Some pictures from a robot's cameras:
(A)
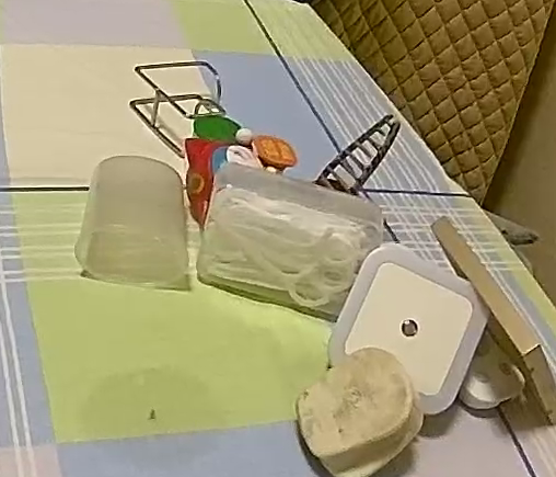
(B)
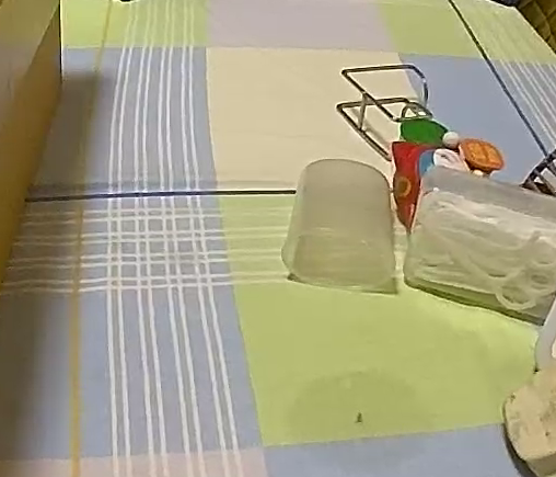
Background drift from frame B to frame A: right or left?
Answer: left
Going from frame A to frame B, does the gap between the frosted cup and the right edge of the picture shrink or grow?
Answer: shrink
